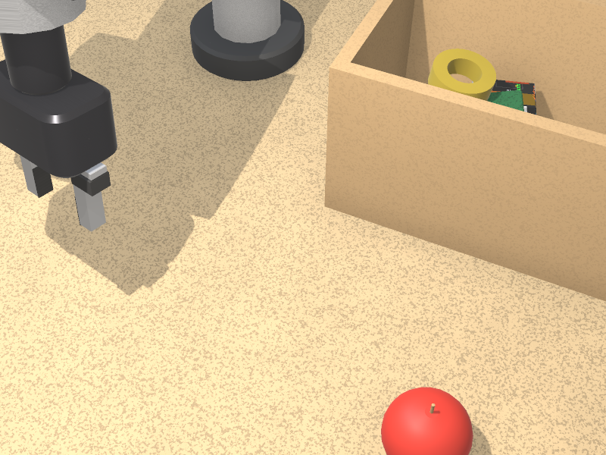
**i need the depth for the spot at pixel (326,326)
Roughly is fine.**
74cm

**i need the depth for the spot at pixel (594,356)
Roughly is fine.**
72cm

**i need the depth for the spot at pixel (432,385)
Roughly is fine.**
70cm

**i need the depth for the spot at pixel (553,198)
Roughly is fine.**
70cm

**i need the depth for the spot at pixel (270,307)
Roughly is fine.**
75cm

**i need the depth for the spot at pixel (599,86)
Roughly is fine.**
82cm

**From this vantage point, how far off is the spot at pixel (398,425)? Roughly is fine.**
61cm

